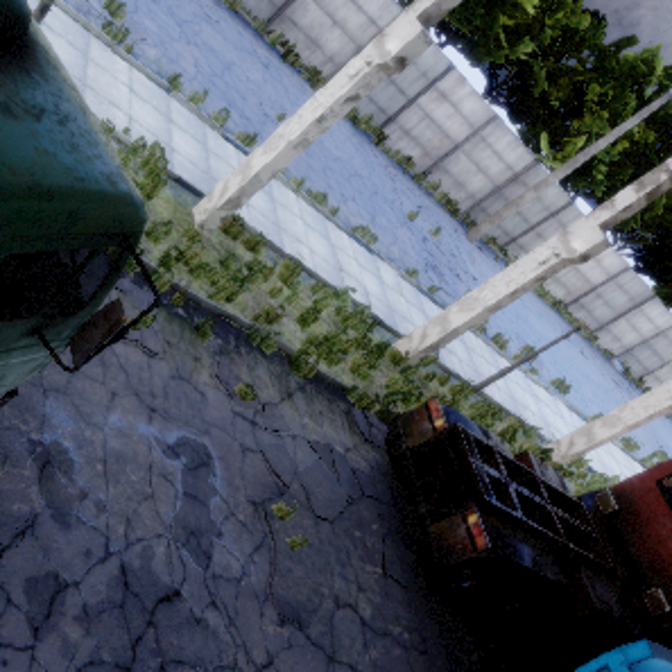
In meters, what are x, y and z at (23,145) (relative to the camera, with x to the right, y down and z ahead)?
(-1.53, -0.93, 3.34)

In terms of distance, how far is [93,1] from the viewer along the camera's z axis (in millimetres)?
14473

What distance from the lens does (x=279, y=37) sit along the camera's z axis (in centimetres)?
2359

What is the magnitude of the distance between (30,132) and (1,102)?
0.64 ft

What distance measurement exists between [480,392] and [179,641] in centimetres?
1339

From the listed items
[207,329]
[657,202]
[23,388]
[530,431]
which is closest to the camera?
[23,388]

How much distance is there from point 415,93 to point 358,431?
1751 centimetres

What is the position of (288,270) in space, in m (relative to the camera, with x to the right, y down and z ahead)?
(-1.02, -1.32, 14.27)

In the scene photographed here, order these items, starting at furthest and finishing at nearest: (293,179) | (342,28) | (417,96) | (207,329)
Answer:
(417,96) → (342,28) → (293,179) → (207,329)

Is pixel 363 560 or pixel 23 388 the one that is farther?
pixel 363 560

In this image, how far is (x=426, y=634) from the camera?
1104cm

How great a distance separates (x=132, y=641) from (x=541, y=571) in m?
7.29

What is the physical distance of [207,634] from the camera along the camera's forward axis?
25.0 feet

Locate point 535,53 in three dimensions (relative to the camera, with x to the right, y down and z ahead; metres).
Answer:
(8.06, -11.81, 30.99)

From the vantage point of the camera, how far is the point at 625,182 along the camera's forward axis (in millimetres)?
39183

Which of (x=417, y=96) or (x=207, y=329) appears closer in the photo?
(x=207, y=329)

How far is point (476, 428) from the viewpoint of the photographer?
13351 millimetres

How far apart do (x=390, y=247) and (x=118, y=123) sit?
10.2 m

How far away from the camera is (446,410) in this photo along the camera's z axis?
42.3 feet

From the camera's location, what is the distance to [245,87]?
1906cm

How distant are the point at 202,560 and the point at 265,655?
4.11 feet

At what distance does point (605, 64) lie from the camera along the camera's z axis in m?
33.4

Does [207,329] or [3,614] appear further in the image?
[207,329]
